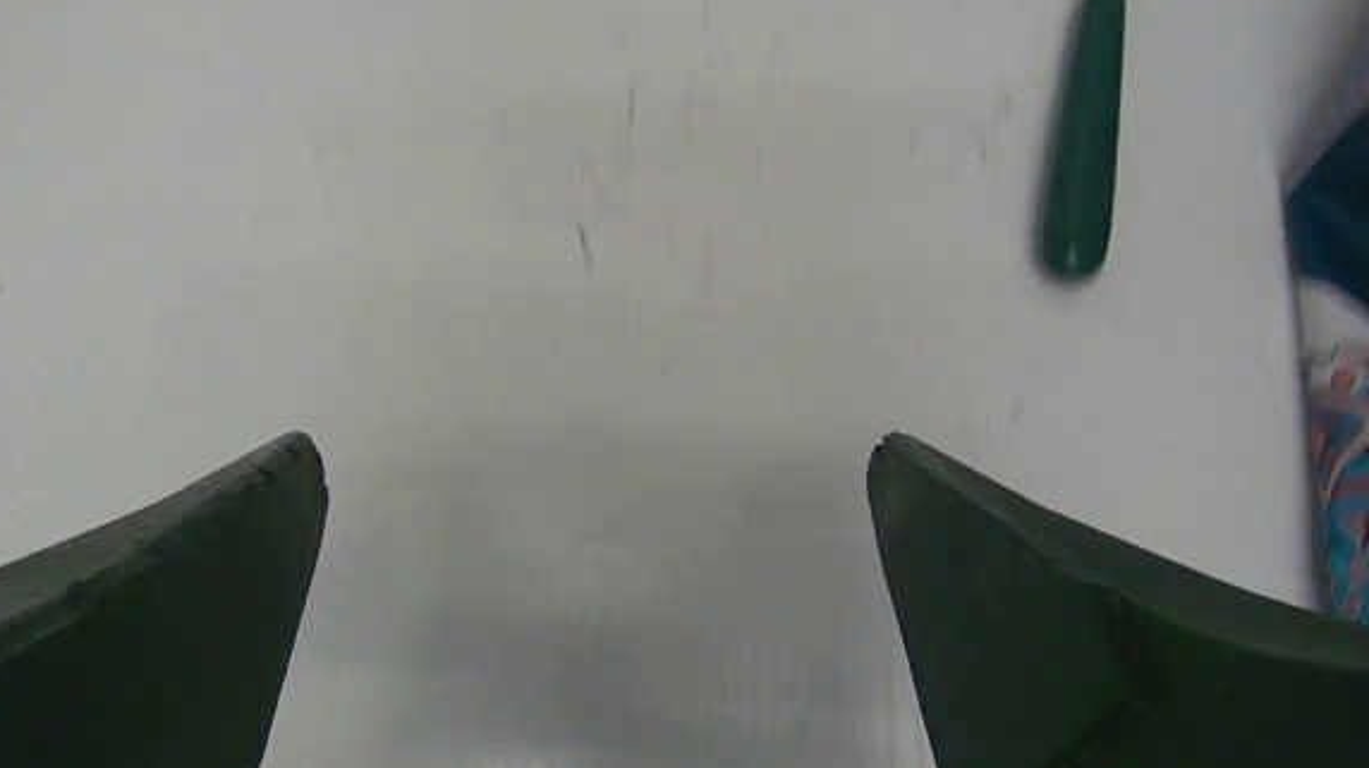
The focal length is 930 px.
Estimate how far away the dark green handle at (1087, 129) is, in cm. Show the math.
Real size: about 1.3 cm
Edge pixels: (1059, 127), (1119, 132)
Size in pixels = sqrt((1119 - 1059)^2 + (132 - 127)^2) = 60 px
Distance = focal length * real size / size in pixels = 930 * 1.3 / 60 = 20.1 cm
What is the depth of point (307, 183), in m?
0.227
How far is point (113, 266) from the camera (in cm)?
22.4
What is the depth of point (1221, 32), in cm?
22.5
